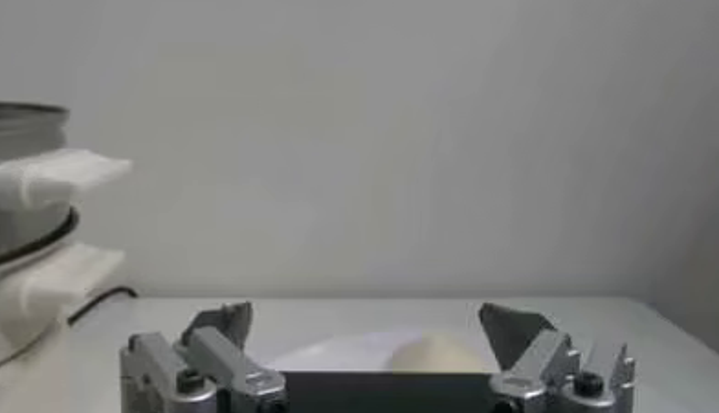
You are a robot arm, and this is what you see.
From the camera, how far is the spot at (151,100)?
Answer:
623 mm
Less than 600 mm between the lens and the spot at (35,333)?
Answer:
yes
How much distance separates the camera from the spot at (131,39)?
Answer:
606 mm
If I'm looking through this camera, how far away is the spot at (367,267)?
Answer:
683 mm
How far into the scene is the spot at (466,133), counting from the camera?
Answer:
654 mm
Depth to the spot at (516,109), please.
Answer:
651 mm
Give me the range from the camera to the spot at (538,219).
Answer:
684 mm
What's the spatial distance between the spot at (367,267) and the spot at (131,39)?
Answer:
348 mm
